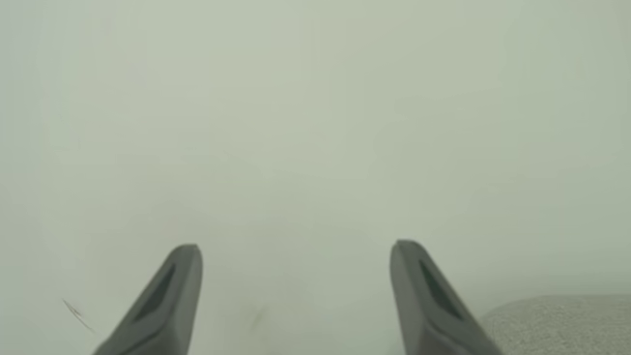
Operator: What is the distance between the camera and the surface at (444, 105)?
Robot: 44.6cm
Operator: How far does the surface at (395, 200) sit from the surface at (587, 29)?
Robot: 20.7cm
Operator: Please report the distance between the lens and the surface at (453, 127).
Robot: 45.3cm
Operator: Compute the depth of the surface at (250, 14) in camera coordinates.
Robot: 43.8cm
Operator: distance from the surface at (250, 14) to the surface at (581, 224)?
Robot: 36.5cm
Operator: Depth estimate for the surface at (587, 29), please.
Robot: 40.8cm
